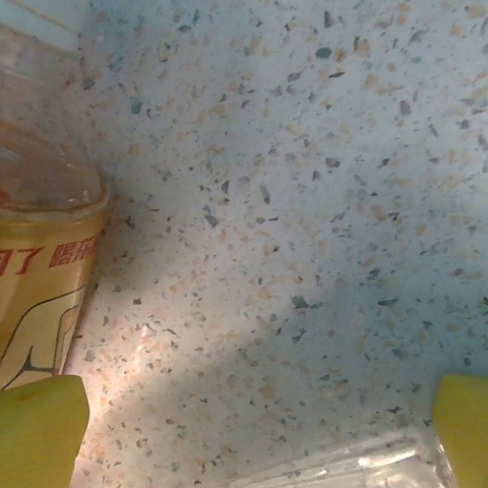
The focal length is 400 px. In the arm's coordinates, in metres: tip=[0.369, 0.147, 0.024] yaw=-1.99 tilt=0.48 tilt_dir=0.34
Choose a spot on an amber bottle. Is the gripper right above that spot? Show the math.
Amber bottle: pixel (0, 234)
Where the gripper would land: (277, 374)
Gap right in the image ~ -0.035 m
Gap up in the image ~ 0.040 m
Image right, in the arm's axes = (cos(yaw), sin(yaw)) = (cos(-1.99), sin(-1.99)) = (-0.407, -0.913)
Image up, in the arm's axes = (-sin(yaw), cos(yaw)) = (0.913, -0.407)
Move = gap right * image right + gap up * image up = -0.035 * (-0.407, -0.913) + 0.040 * (0.913, -0.407) = (0.051, 0.016) m
Goal = tip + move = (0.369, 0.147) + (0.051, 0.016) = (0.420, 0.163) m
Length of the move = sqrt(0.051**2 + 0.016**2) = 0.053 m
Lined up (within 0.02 m)? 0.053 >= 0.02, so no
